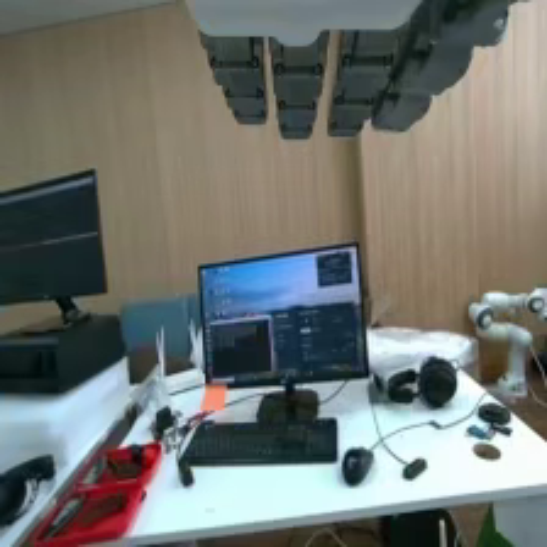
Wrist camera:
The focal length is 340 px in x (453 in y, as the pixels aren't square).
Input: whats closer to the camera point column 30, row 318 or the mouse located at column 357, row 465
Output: mouse located at column 357, row 465
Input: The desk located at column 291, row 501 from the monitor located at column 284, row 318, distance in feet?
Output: 1.4
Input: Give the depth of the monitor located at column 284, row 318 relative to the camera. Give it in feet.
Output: 3.6
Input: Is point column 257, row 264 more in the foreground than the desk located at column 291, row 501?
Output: No.
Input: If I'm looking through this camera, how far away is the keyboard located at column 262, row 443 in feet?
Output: 3.2
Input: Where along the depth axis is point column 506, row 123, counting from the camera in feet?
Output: 8.5
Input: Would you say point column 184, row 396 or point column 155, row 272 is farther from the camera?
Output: point column 155, row 272
